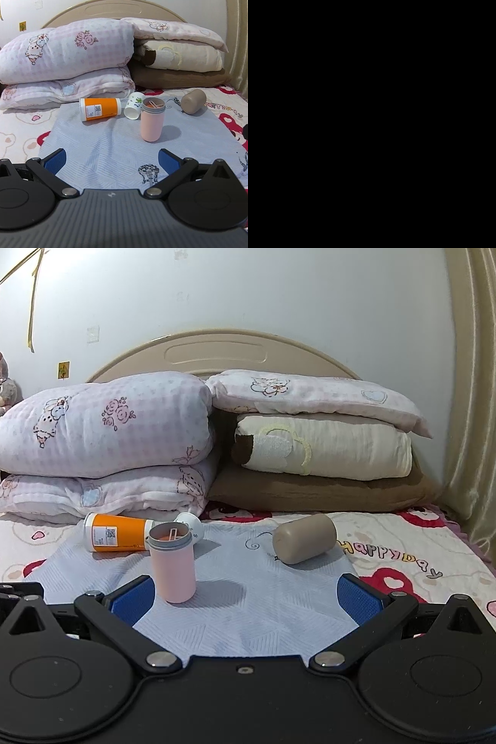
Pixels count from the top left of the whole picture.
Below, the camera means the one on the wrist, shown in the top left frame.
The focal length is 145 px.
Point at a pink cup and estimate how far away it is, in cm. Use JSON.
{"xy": [151, 121], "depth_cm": 35.3}
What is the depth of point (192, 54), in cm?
61.2
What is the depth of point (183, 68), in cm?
66.6
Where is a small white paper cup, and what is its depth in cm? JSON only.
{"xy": [134, 108], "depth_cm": 47.0}
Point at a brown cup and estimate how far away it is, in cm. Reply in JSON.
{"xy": [193, 101], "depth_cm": 45.7}
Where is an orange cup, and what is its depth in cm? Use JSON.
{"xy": [100, 109], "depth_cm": 47.4}
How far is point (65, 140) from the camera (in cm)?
43.3
